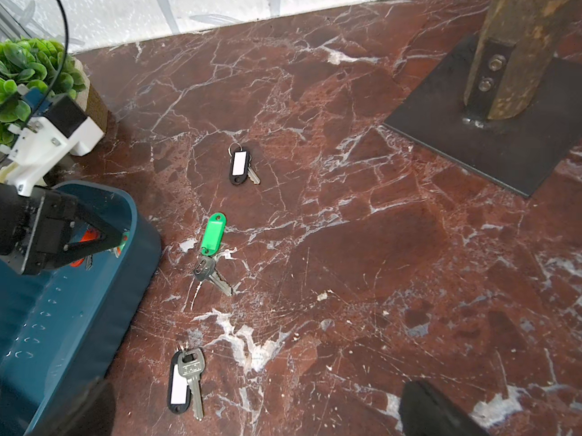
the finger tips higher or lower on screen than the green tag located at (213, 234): lower
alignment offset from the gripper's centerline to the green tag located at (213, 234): 4.9 cm left, then 7.5 cm down
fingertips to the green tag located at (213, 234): 24.5 cm
